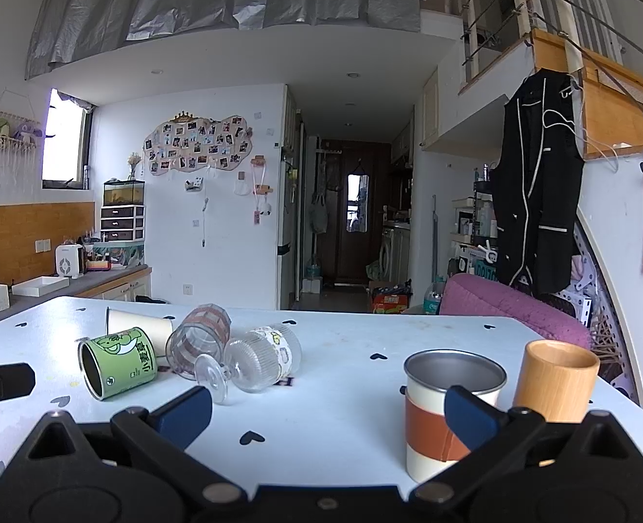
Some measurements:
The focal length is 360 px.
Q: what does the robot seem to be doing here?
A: handling or sorting cups on a table
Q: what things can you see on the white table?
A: several cups, a clear jar and dark heart shapes
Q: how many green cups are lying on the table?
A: there is one green cup on the table.
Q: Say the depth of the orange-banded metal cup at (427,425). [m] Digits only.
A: 0.243
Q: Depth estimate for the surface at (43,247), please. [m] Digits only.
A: 2.066
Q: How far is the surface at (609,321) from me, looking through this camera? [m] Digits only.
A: 0.622
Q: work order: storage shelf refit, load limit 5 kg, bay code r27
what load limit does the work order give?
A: 5 kg
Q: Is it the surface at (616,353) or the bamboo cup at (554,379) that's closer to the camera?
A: bamboo cup at (554,379)
